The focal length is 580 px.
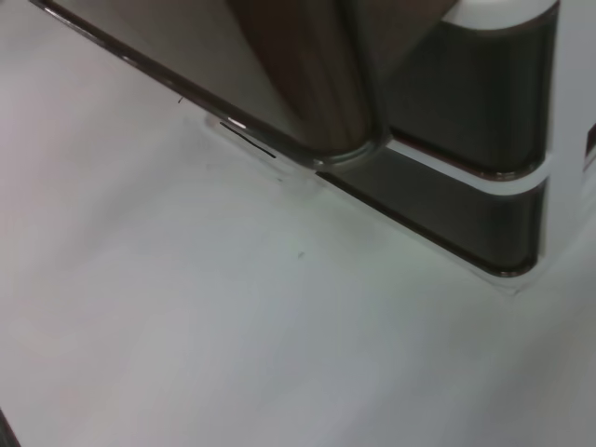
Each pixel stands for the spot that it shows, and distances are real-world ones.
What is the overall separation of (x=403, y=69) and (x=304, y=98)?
0.337 ft

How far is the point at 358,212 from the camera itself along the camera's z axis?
15.20 inches

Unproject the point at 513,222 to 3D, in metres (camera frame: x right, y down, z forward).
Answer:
(0.111, 0.002, 0.279)

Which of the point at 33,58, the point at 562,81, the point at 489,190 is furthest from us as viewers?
the point at 33,58

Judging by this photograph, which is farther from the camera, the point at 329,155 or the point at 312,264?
the point at 312,264

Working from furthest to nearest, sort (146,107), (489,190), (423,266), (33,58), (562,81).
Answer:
(33,58)
(146,107)
(423,266)
(489,190)
(562,81)

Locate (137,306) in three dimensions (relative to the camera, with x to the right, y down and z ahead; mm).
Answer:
(-100, 61, 401)

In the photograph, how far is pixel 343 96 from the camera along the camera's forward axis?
5.72 inches

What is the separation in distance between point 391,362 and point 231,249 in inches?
5.28

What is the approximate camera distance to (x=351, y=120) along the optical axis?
15.2 cm

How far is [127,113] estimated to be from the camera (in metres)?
0.502

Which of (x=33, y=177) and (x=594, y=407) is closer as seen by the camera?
(x=594, y=407)

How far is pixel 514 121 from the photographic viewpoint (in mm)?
223

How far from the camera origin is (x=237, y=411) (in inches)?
13.68

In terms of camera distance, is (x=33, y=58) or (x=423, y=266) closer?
(x=423, y=266)

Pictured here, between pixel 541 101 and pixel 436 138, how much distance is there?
2.03 inches

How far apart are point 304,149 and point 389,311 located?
0.205 m

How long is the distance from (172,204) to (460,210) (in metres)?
0.223

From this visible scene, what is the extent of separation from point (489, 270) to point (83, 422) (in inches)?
10.51

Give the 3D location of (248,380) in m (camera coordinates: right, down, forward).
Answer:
(-0.021, 0.099, 0.354)

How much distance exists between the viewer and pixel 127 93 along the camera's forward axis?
512 mm

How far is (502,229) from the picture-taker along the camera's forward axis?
0.287 m

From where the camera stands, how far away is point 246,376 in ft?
1.164
